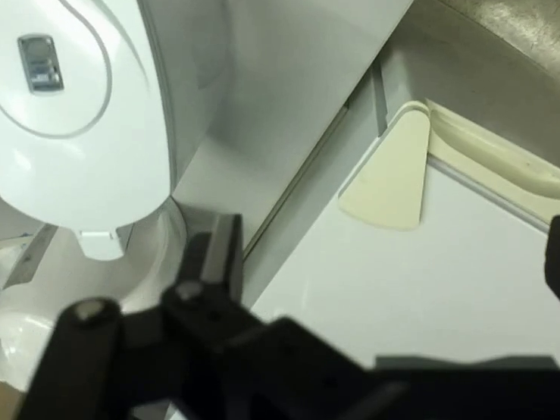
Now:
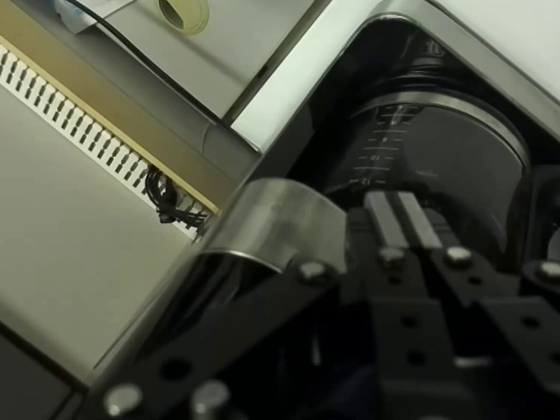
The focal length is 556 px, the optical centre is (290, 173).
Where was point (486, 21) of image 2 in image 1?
hidden
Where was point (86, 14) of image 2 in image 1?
hidden
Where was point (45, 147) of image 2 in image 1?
out of view
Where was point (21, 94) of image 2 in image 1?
out of view
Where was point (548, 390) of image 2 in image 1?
on the gripper
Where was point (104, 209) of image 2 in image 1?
out of view
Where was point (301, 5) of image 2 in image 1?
hidden
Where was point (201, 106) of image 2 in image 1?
hidden
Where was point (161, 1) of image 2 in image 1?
hidden
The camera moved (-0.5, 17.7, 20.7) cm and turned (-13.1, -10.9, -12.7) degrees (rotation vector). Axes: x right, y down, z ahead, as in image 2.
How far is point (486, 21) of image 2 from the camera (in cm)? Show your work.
Same point in image 1: hidden, so can't triangulate
Estimated depth ≈ 38.4 cm
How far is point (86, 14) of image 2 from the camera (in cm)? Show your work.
Same point in image 1: hidden, so can't triangulate
Estimated depth ≈ 68.8 cm
